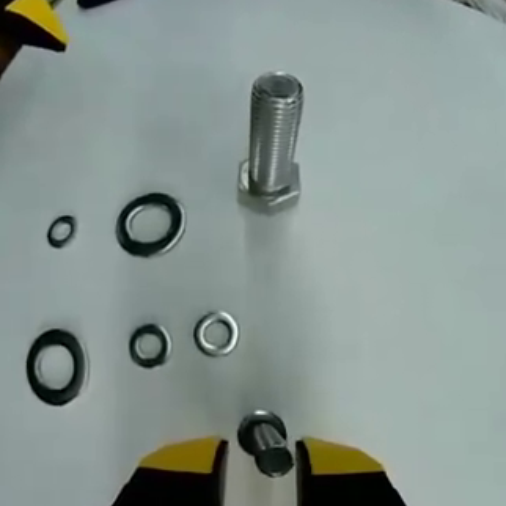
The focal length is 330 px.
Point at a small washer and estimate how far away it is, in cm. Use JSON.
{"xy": [216, 318], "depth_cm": 14.3}
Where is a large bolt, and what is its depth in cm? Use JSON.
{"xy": [269, 176], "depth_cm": 14.0}
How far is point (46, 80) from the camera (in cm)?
20.3
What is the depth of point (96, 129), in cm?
17.9
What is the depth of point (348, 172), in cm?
16.8
